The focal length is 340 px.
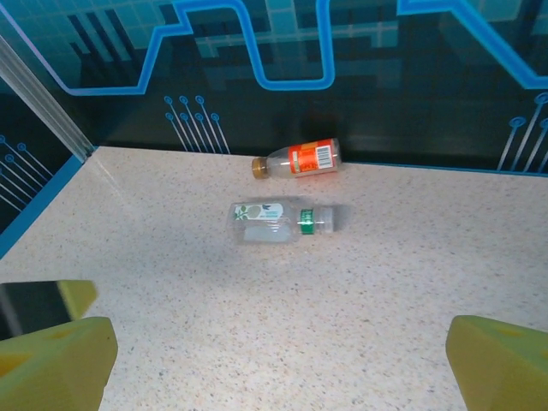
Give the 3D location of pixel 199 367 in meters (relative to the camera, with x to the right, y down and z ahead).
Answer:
(-0.102, 0.213, 0.446)

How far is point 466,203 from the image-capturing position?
510 mm

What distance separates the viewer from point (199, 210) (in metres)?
0.626

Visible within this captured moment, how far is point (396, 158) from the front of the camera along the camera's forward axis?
1.955 feet

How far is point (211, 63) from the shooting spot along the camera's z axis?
562 millimetres

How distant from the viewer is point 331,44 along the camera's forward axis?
0.473m

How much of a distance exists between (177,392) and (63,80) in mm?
667

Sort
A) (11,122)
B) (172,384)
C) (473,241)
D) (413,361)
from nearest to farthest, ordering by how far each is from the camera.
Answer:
(413,361), (172,384), (473,241), (11,122)

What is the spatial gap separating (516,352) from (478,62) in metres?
0.475

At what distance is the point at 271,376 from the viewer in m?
0.419

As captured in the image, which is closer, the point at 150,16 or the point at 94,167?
the point at 150,16

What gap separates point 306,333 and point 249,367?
0.086 metres

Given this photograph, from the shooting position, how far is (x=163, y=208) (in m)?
0.650

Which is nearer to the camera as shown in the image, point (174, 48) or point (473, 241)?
point (473, 241)

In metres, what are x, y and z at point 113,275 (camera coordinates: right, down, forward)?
(-0.279, 0.114, 0.575)

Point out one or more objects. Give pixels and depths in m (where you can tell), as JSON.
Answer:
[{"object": "orange-labelled bottle", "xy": [300, 159], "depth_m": 0.574}, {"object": "clear bottle", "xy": [278, 221]}]

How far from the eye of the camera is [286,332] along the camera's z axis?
0.450 metres

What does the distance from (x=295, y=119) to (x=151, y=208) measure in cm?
32.8
